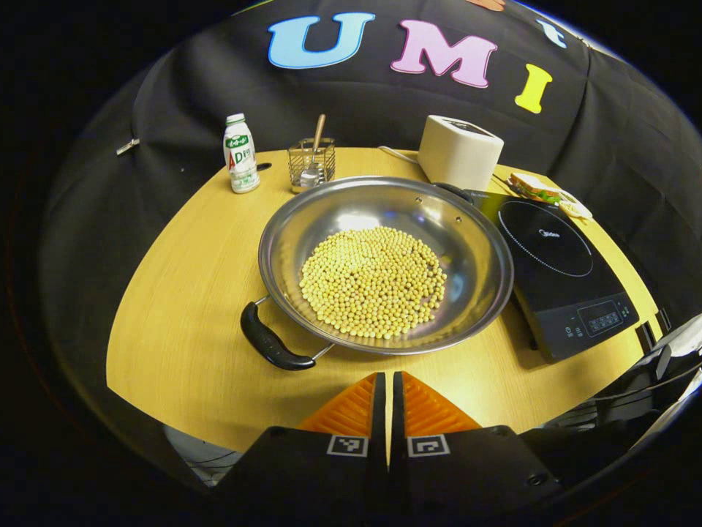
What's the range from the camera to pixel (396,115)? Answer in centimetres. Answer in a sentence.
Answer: The depth is 64.4 centimeters.
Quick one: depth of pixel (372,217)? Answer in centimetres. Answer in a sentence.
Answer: It's roughly 34.3 centimeters from the lens.
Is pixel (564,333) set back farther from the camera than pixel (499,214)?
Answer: no
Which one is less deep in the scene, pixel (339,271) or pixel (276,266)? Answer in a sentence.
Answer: I'd say pixel (276,266).
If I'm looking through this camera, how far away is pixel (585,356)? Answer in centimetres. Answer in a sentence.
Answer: Its depth is about 17.7 centimeters.
